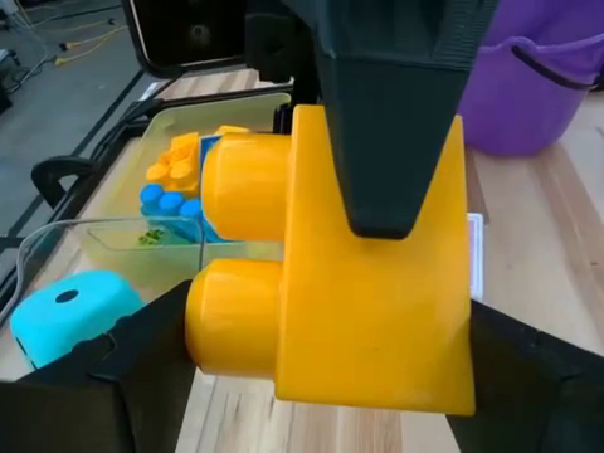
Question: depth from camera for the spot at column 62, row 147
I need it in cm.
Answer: About 242.7 centimeters from the camera.

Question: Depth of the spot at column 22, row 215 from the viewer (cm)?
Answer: Approximately 199.9 centimeters.

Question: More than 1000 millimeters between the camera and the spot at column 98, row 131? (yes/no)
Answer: yes

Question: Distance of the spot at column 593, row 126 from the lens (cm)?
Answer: It's about 46.6 centimeters away.

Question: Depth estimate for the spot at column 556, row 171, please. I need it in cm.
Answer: About 42.6 centimeters.

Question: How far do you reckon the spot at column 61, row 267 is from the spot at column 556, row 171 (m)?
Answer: Best guess: 0.545 meters.

